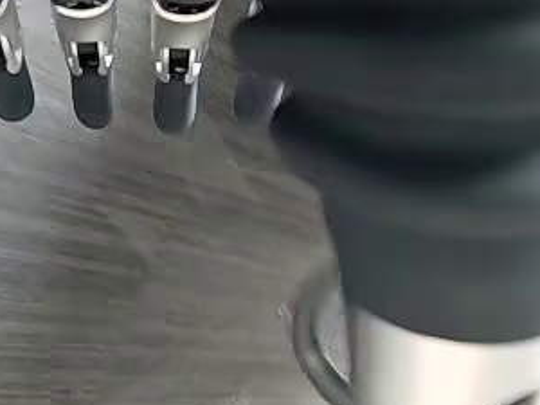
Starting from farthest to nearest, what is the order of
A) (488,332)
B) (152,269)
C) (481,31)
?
(152,269) > (488,332) > (481,31)

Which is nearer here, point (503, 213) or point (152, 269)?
point (503, 213)

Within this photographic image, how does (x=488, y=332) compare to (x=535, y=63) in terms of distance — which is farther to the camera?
(x=488, y=332)

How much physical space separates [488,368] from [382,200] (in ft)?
0.091

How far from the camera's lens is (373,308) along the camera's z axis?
7.8cm

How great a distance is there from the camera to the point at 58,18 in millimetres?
144

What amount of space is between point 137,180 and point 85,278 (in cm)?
15.9

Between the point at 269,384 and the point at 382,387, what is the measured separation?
3.712ft

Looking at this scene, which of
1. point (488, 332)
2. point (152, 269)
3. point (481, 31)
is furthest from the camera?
point (152, 269)

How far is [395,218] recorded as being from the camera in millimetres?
67

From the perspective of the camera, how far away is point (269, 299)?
3.538ft

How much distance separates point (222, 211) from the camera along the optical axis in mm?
924

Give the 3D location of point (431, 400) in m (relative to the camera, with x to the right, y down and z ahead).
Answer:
(0.022, 0.027, 0.081)

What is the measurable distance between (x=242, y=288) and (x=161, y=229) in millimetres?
237

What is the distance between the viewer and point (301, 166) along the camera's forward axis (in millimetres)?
74

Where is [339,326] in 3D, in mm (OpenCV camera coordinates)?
(94, 175, 805)

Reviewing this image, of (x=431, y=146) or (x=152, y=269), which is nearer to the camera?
(x=431, y=146)

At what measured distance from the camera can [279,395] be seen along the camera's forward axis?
1196 mm

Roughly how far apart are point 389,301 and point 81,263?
74.2 centimetres

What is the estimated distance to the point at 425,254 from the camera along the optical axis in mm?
69

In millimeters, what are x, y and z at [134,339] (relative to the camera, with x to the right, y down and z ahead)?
(-218, 219, 866)

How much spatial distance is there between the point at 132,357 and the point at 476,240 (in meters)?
0.880

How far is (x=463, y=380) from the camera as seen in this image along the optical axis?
0.078 meters
